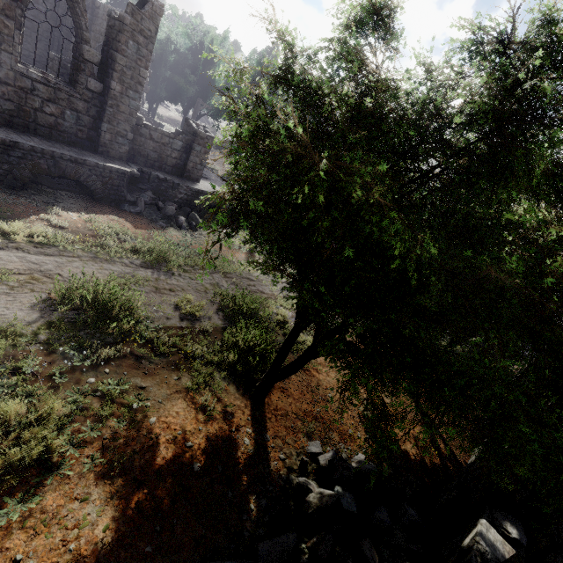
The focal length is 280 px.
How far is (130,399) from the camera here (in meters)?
5.10

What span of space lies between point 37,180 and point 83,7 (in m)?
6.34

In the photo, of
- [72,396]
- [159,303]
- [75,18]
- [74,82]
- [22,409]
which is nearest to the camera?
[22,409]

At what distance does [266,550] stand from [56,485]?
115 inches

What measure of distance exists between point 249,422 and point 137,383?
2384 millimetres

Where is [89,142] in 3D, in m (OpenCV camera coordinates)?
(-8.38, -6.08, 12.27)

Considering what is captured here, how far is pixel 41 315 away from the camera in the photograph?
18.3ft

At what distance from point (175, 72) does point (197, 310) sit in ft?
98.7

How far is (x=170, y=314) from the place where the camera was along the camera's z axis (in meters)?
7.61

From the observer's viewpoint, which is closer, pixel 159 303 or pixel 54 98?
pixel 159 303

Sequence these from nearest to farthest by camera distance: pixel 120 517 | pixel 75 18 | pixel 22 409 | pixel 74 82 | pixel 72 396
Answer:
1. pixel 120 517
2. pixel 22 409
3. pixel 72 396
4. pixel 75 18
5. pixel 74 82

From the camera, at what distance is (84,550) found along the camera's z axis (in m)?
3.25

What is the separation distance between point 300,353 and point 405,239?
7.53 metres

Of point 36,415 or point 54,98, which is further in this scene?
point 54,98

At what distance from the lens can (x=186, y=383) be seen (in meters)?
6.02

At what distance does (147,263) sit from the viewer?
9.42m

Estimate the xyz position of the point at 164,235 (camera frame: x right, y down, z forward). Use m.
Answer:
(-5.07, -2.01, 12.24)

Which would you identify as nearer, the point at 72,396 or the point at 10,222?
the point at 72,396

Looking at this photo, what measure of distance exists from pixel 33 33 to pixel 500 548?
122 feet

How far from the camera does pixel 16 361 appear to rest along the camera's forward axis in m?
4.71

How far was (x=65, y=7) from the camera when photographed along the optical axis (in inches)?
869

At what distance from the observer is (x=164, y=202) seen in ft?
47.5

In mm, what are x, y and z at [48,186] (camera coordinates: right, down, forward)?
(-9157, -3756, 11078)
